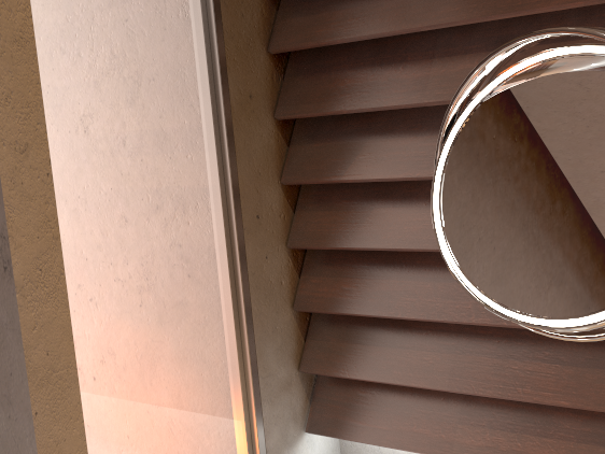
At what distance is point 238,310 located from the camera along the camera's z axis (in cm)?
269

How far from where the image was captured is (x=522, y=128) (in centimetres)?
59

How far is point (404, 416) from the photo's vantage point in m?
2.70

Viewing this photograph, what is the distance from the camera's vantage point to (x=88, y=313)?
2275mm

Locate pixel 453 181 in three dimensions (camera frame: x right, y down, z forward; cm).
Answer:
(10, -3, 61)

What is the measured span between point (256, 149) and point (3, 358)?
1.30 metres

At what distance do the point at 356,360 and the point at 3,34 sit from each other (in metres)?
1.57

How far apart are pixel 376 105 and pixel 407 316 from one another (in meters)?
0.57

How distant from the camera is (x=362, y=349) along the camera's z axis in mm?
2749

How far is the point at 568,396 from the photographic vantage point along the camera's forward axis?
235 centimetres

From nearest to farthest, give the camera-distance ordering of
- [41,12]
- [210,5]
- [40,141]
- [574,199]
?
[574,199]
[40,141]
[41,12]
[210,5]

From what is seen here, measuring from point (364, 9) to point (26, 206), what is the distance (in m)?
1.34

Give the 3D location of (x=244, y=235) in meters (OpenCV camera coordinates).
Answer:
(-0.16, 0.02, 2.67)

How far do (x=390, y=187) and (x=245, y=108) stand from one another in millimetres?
460

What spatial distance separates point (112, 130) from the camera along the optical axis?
7.65ft

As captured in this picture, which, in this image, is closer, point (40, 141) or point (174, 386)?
point (40, 141)

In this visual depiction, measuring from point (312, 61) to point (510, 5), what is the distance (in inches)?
25.8

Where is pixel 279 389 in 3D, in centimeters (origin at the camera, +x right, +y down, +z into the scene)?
(-7, 48, 280)

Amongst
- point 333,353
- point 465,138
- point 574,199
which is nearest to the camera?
point 574,199

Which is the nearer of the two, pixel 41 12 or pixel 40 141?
pixel 40 141

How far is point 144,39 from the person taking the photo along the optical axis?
7.93 ft

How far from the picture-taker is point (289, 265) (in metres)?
2.83
